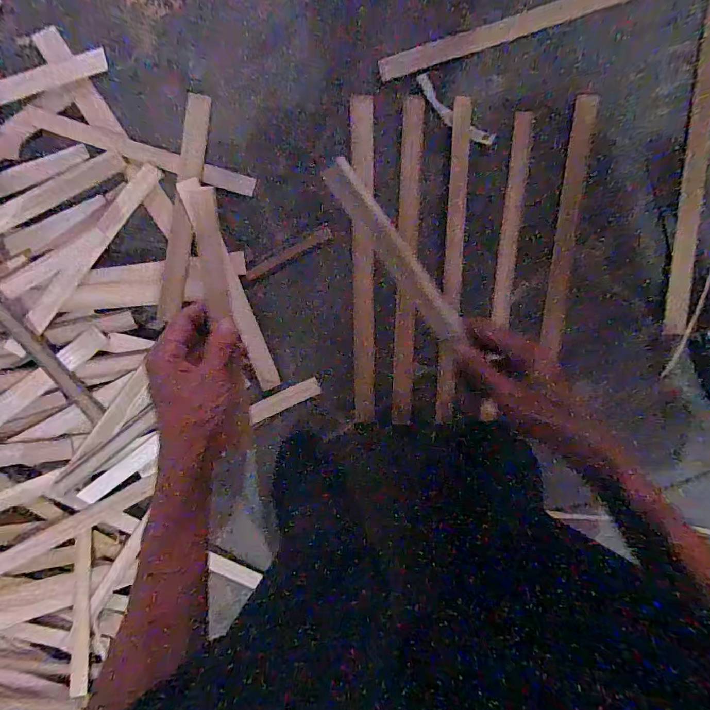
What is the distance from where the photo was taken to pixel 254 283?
43.4cm

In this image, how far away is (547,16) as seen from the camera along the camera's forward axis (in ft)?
1.26

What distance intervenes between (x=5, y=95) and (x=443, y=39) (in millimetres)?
435

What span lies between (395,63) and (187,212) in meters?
0.26

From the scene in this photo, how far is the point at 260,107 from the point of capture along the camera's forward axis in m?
0.41

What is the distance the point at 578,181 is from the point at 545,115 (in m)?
0.07

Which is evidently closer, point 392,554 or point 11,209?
point 392,554

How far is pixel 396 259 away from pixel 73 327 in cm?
33.9

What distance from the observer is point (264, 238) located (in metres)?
0.43

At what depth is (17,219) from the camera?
399mm

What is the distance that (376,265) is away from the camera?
428 millimetres

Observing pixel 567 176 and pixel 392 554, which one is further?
pixel 567 176

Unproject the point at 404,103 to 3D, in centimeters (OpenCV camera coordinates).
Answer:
(4.9, -25.0, 40.1)

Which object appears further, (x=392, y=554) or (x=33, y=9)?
(x=33, y=9)

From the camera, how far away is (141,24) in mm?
404

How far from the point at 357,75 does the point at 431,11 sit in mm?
91

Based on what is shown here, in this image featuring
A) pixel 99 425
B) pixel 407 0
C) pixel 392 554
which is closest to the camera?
pixel 392 554

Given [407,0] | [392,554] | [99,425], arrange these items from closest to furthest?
1. [392,554]
2. [407,0]
3. [99,425]

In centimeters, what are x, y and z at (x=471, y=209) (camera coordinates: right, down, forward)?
(12.0, -15.0, 41.6)

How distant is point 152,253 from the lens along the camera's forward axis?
0.42 metres

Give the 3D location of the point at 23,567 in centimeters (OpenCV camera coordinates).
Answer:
(-38.2, 24.5, 46.5)

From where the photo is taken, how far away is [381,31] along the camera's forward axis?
0.38m

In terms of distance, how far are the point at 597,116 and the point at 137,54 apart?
1.521 ft
